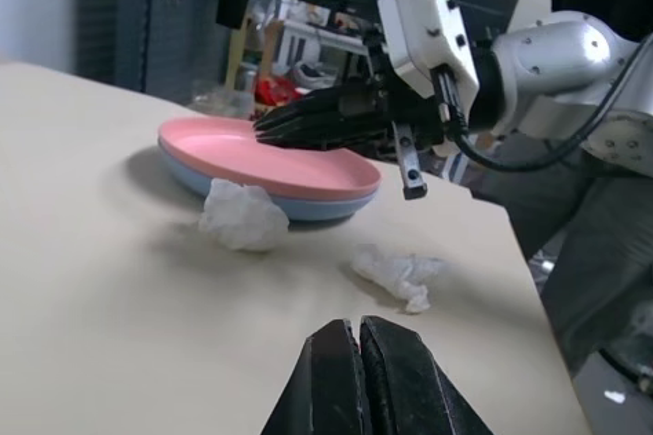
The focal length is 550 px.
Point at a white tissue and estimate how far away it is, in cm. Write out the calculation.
Pixel: (240, 218)
Opposite edges: (204, 205), (285, 230)
Span in the image = sqrt((285 - 204)^2 + (230 - 205)^2) = 85 px
True span: about 5.7 cm
Distance from the camera = focal length * true span / span in the image = 550 * 5.7 / 85 = 36.9 cm
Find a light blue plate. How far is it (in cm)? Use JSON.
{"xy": [298, 208], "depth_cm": 40.9}
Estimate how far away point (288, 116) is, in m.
0.32
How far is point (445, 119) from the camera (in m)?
0.27
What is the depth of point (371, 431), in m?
0.07
